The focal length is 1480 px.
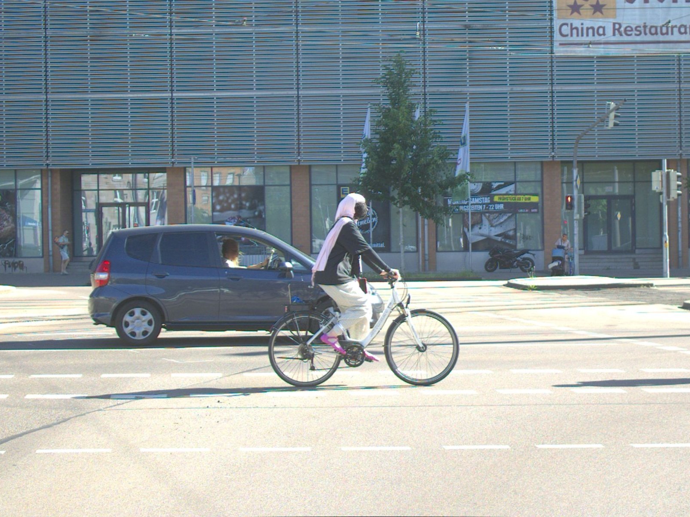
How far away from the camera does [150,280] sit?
18.5 m

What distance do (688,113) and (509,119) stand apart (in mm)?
7508

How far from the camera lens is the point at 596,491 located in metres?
8.78

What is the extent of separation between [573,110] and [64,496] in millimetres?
55177

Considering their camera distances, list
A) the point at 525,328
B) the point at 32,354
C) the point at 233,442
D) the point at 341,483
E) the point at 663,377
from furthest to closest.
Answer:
the point at 525,328 → the point at 32,354 → the point at 663,377 → the point at 233,442 → the point at 341,483

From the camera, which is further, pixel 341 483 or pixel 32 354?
pixel 32 354

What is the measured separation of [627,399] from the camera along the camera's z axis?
13.0 m

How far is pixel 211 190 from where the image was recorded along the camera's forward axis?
63596 mm

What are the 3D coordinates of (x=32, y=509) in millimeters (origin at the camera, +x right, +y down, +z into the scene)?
(-1710, 1366, 8131)

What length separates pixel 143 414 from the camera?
39.3ft

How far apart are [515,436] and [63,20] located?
5504 cm

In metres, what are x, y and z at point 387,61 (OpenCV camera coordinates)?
(1.80, -8.28, 62.40)

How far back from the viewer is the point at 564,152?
61979 mm

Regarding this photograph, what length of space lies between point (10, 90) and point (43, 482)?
56338mm

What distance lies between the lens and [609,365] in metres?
15.9

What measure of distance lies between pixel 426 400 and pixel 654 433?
2.41 meters

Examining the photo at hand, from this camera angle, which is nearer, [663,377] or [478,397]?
[478,397]

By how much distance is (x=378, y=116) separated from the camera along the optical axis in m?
62.5

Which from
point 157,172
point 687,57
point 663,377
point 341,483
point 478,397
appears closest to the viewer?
point 341,483

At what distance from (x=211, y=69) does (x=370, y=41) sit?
6876 mm

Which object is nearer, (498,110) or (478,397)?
(478,397)

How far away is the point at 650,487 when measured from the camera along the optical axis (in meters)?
8.93

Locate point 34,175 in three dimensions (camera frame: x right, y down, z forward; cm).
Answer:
(-1340, -358, 6396)
